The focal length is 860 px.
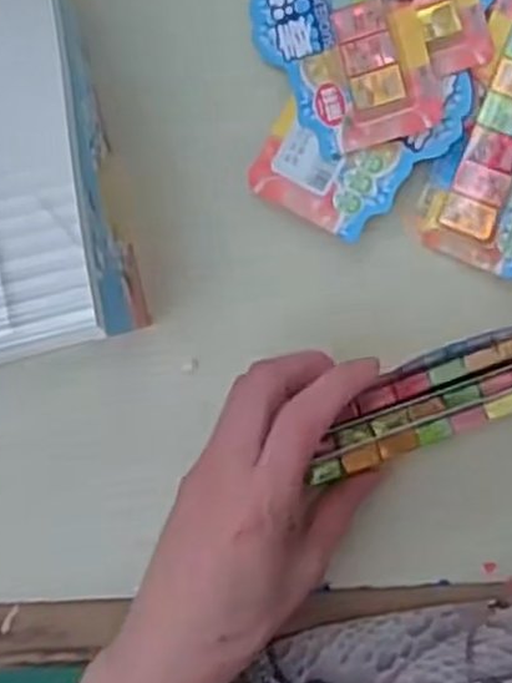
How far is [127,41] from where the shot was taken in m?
0.41

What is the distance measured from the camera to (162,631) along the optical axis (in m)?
0.36

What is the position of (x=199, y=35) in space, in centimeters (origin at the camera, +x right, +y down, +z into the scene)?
(-2.8, -15.2, 41.6)

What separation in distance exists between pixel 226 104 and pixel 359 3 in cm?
8.5

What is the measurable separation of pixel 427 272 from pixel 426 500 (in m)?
0.11

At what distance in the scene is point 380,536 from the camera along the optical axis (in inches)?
16.65

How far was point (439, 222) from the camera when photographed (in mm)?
407

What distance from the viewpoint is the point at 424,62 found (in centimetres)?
37.9

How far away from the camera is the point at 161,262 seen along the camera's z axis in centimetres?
42.7

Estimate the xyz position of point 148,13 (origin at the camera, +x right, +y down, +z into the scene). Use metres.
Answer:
(-0.053, -0.161, 0.413)

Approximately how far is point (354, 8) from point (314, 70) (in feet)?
0.12

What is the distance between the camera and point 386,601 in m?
0.42

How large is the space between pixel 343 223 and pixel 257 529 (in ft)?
0.47

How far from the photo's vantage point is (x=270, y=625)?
1.165ft

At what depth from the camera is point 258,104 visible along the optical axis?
424 mm

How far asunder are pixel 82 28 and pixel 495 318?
0.25 m

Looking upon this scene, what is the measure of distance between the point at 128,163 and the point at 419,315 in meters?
0.16

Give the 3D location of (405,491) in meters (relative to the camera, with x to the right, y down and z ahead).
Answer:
(0.073, 0.070, 0.420)
